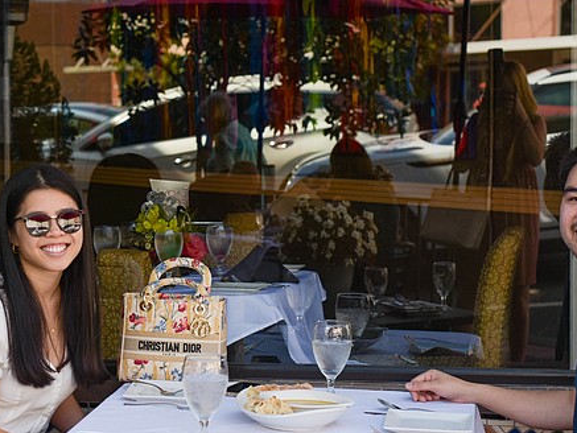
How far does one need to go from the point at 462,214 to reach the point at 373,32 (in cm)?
222

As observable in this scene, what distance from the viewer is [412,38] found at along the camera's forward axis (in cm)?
933

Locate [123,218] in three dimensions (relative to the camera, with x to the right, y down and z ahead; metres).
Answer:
(-0.71, 0.01, 5.23)

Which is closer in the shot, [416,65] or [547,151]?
[547,151]

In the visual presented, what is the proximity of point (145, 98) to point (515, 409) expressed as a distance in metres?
6.89

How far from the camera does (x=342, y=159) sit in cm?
774

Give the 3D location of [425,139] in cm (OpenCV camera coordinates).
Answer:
(112, -63, 1020)

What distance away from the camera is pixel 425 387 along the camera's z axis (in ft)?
8.71

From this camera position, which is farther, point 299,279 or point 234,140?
point 234,140

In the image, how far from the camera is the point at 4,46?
980cm

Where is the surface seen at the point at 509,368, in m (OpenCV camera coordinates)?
(0.61, 0.43, 3.47)

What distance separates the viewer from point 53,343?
8.90 ft

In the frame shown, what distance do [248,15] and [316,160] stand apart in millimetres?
1123

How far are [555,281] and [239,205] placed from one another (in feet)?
8.96

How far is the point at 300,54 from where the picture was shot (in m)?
8.77

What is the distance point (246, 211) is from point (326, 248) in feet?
4.14

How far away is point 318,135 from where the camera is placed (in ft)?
30.2

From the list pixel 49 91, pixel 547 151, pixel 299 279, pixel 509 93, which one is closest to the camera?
pixel 299 279

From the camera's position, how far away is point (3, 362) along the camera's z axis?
8.38ft

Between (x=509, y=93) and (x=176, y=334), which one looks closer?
(x=176, y=334)

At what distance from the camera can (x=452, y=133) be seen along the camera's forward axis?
402 inches

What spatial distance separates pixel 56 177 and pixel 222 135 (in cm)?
597

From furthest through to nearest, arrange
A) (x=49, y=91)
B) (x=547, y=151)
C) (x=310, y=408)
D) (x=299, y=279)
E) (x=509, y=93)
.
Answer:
(x=49, y=91)
(x=509, y=93)
(x=547, y=151)
(x=299, y=279)
(x=310, y=408)
